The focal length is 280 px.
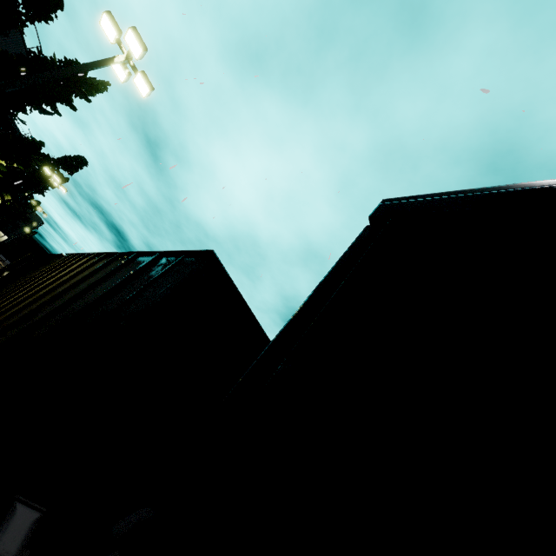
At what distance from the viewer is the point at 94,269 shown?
19.0ft

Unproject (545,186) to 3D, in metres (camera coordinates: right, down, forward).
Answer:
(1.47, -0.51, 1.53)

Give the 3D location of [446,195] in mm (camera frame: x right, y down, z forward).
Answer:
(1139, -556, 1883)

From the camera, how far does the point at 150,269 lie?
418 cm

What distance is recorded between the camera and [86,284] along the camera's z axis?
5.31 metres

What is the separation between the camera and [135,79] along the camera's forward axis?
1045cm

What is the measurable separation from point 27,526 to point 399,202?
377 centimetres

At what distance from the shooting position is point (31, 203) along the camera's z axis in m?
64.8

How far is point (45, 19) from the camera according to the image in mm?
13484

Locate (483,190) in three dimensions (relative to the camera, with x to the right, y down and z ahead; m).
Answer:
(1.29, -0.55, 1.75)

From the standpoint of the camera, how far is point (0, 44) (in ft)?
67.6

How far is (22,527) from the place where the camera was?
2113 mm

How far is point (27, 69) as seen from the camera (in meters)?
16.3

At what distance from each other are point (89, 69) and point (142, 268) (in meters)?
9.44
